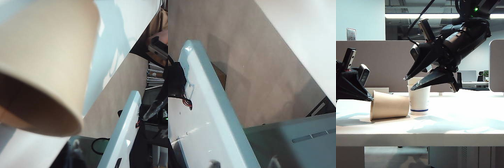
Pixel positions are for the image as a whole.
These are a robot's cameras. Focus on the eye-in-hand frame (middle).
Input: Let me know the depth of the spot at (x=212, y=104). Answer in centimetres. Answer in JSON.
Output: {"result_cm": 38.0}
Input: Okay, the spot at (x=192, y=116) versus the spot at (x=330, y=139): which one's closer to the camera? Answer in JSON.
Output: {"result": "spot at (x=192, y=116)"}
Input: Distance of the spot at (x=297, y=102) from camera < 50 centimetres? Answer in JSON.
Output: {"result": false}
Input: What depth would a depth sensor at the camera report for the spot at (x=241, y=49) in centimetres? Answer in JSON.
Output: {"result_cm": 164.0}
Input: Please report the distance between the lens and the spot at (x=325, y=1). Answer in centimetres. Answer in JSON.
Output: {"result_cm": 16.5}
